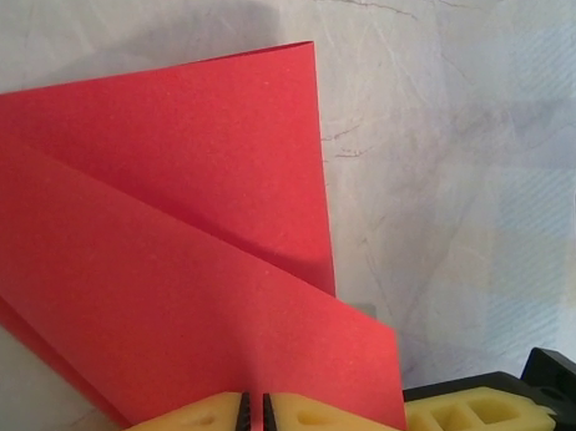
depth from camera for the spot at 21,9
I need it in centimeters. Round it. Reply in plain English. The spot at 21,9 sits about 6cm away.
For this image, determine the depth of the spot at 263,57. I need it in centimeters. Round it. Reply in plain English. Maybe 9cm.
Please report how much more distance separates the camera from the spot at 557,113 than from the spot at 455,4. I need it in centimeters. Round it. Reply in plain English. By about 10cm.
Give the 3D distance separating the spot at 240,365 and the spot at 86,125. I need it in centimeters. Round it. Reply in plain English. Looks like 5cm.
